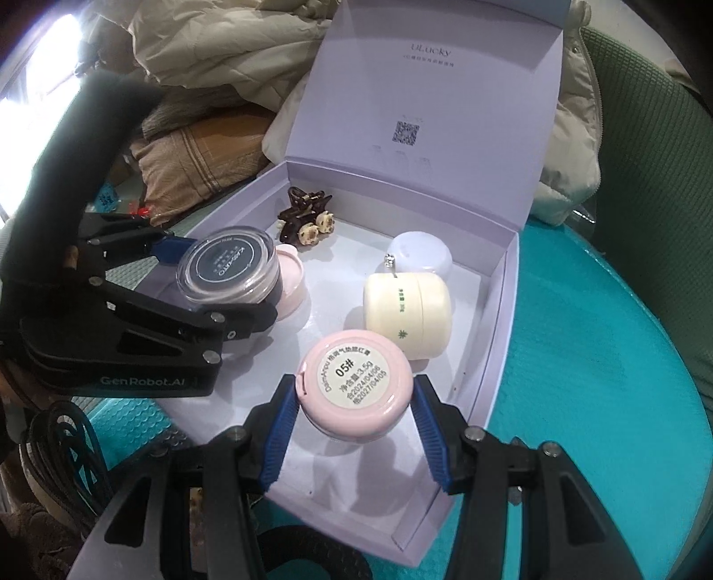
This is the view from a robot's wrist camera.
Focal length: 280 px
Input: Which sits in front relative to the camera, point x=409, y=328 or point x=439, y=439? Reply in plain English.
Output: Point x=439, y=439 is the nearer one.
Input: Which of these two is further from the camera: point x=459, y=459, point x=353, y=209? Reply in plain English.
Output: It's point x=353, y=209.
Input: Find the distance between point x=170, y=201 and the camera. Use cm. Reply in plain English.
Output: Maybe 27.3cm.
Input: Measure the straight-line distance from point x=353, y=209 to point x=459, y=459. Use cm. Reply in plain English.
Output: Approximately 22.1cm.
Input: I need to know which is nearer the camera, point x=387, y=448 or point x=350, y=195. Reply in plain English.
Output: Looks like point x=387, y=448.
Input: Kindly provide the distance between point x=170, y=201 and point x=439, y=439. Use cm. Reply in plain English.
Output: Close to 37.0cm.
